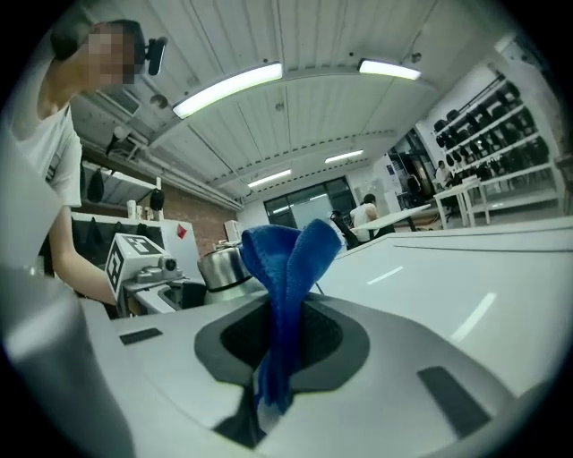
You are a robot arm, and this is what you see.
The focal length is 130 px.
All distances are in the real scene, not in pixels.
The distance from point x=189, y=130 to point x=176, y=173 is 30.2 inches.
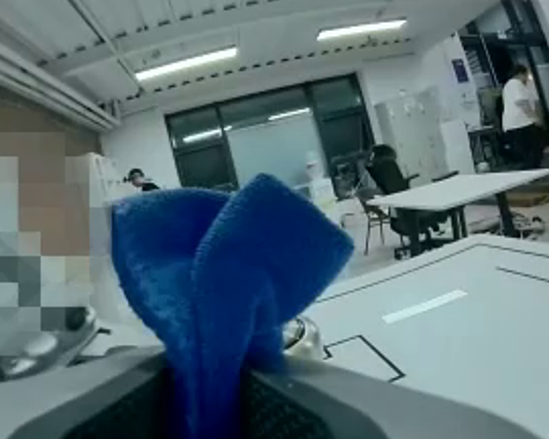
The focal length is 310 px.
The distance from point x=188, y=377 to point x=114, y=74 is 163.0 inches.
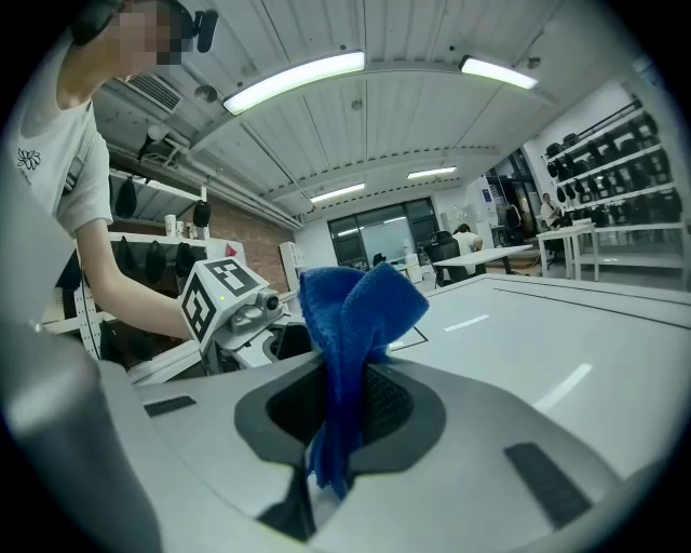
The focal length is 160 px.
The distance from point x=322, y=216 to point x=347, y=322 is 184.8 inches.
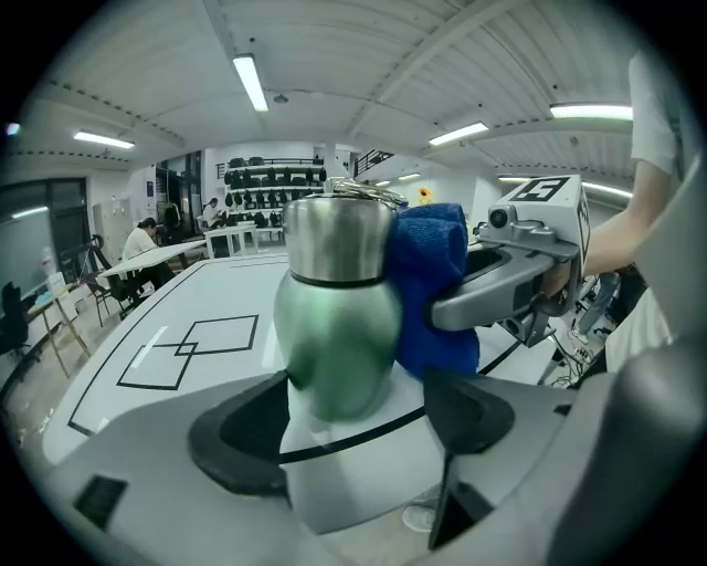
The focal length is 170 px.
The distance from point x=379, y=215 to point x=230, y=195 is 149.2 inches.
